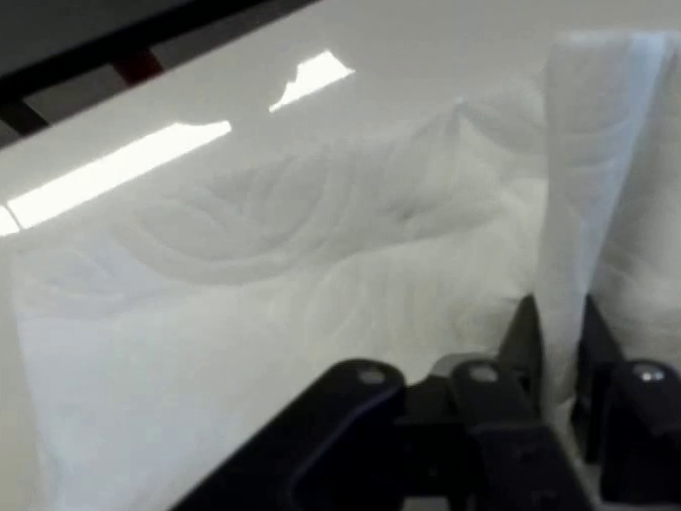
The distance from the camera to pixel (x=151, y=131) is 0.196 m.
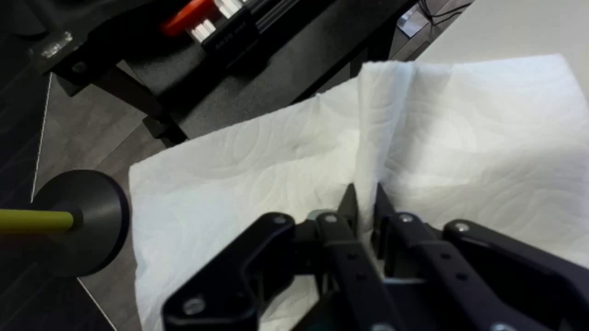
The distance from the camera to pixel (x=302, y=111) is 0.171 m.
